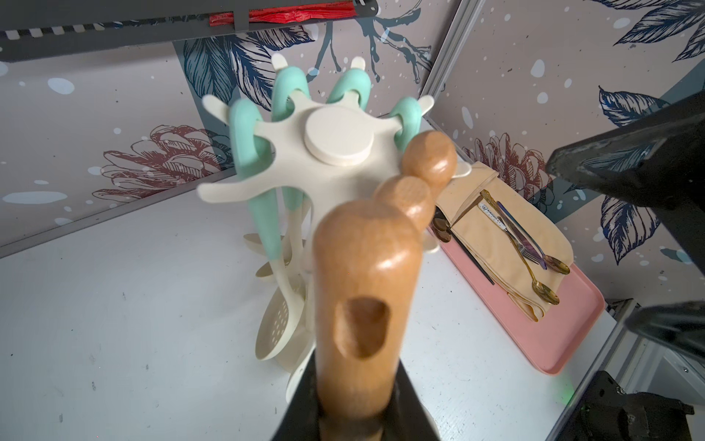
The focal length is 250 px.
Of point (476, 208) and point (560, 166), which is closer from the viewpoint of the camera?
point (560, 166)

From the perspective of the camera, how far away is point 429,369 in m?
0.43

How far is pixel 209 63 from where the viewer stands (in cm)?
42.8

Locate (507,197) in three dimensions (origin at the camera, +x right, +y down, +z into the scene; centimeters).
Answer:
(41.5, -4.6, 65.7)

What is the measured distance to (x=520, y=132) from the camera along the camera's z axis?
646 millimetres

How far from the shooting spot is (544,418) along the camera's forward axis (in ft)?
1.41

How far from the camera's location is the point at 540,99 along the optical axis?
0.58 meters

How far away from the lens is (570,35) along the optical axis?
1.646 feet

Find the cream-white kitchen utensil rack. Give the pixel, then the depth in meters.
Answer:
(339, 141), 0.097 meters

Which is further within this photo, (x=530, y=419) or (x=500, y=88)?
(x=500, y=88)

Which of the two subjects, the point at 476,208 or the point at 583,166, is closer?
the point at 583,166

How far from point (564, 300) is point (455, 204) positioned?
0.30 meters

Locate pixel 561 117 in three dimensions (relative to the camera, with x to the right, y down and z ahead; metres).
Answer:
(0.481, -0.210, 0.564)

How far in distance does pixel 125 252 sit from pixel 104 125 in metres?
0.20

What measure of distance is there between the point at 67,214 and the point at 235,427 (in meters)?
0.47

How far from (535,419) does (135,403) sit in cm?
63.1

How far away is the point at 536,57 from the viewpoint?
0.56m

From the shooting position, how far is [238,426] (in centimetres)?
35.3
